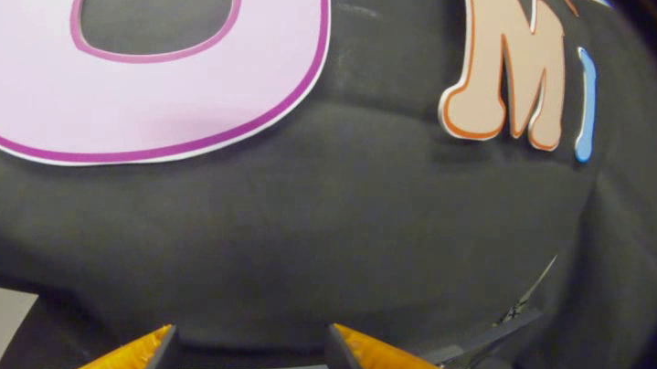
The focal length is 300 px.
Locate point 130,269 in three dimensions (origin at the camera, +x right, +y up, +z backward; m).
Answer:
(-0.129, -0.064, -0.158)

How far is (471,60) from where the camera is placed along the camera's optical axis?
0.629 ft

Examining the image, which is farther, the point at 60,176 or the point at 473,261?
the point at 473,261

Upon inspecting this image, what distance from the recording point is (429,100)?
0.686ft

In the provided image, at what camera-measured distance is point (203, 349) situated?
0.21 m

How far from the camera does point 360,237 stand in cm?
22.8

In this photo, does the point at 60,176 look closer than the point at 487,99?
Yes

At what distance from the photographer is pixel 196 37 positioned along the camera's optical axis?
0.438 feet

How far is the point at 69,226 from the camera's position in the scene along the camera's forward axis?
0.424 ft

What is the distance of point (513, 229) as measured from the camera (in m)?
0.34

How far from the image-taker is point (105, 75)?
117 millimetres

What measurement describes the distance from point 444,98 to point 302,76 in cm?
10.1

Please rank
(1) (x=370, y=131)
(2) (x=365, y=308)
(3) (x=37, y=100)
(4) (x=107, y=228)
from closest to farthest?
1. (3) (x=37, y=100)
2. (4) (x=107, y=228)
3. (1) (x=370, y=131)
4. (2) (x=365, y=308)

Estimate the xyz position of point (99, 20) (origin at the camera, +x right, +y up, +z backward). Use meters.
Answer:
(-0.114, 0.112, -0.104)

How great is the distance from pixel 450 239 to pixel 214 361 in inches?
10.77

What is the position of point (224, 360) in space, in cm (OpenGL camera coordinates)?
(-9.3, -19.8, -23.3)

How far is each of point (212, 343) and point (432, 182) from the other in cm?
24.8

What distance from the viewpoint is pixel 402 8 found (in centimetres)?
17.9

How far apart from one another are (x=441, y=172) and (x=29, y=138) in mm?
290

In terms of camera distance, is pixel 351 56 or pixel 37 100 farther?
pixel 351 56

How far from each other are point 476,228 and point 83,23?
38.2cm

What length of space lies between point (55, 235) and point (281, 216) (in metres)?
0.15

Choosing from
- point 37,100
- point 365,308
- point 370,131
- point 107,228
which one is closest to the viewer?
point 37,100
